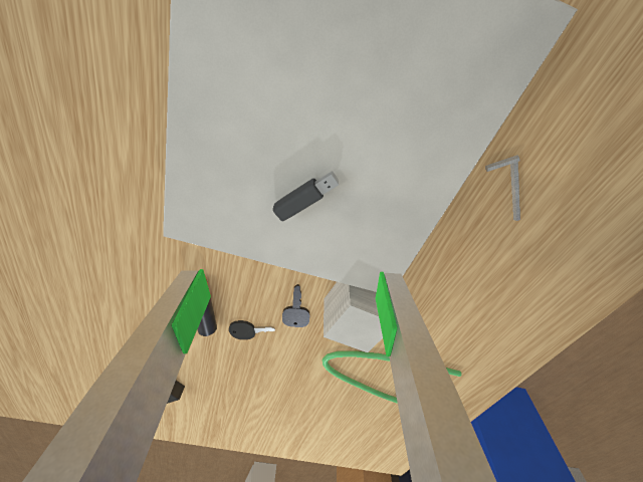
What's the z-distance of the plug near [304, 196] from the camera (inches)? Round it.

Around 7 inches

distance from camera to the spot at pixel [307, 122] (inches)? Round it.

Around 7 inches

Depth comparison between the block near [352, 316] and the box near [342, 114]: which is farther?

The block

